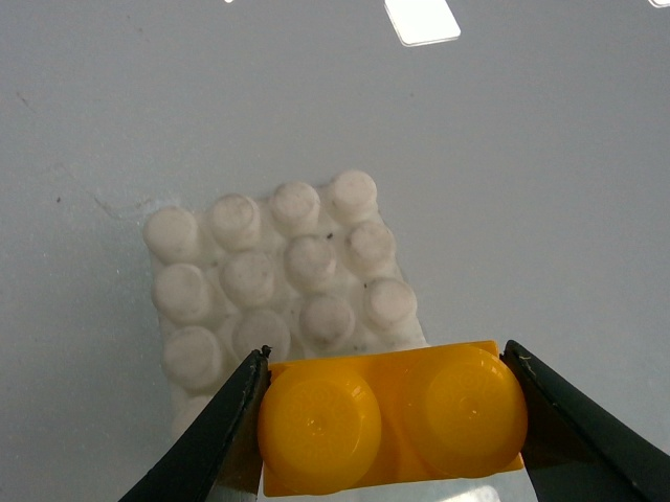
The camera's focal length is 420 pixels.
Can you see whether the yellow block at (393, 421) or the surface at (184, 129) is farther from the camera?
The surface at (184, 129).

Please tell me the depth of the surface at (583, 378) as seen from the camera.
About 21.7cm.

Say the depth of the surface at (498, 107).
About 28.2cm.

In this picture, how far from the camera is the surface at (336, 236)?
About 21.2cm.

